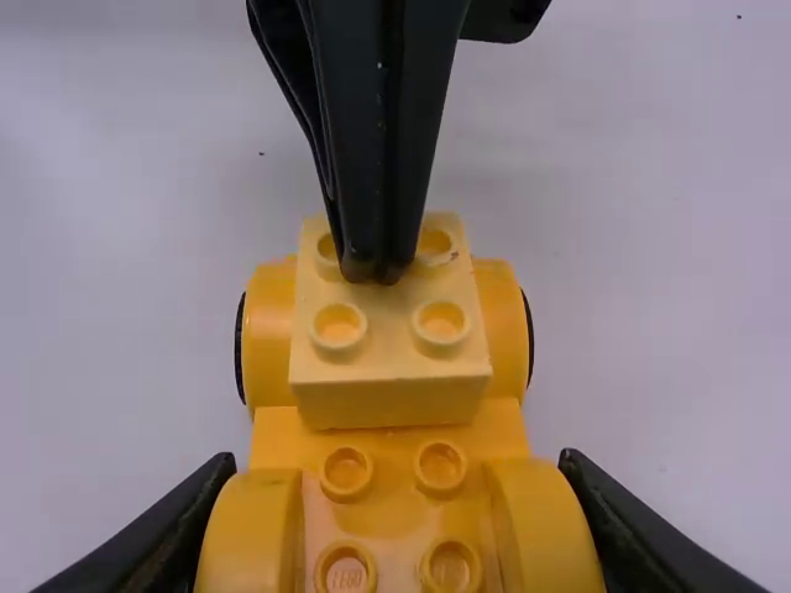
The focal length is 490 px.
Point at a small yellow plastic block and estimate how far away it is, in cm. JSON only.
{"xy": [383, 355], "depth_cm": 7.8}
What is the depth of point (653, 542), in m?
0.061
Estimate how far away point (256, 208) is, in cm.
15.8
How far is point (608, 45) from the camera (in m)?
0.245
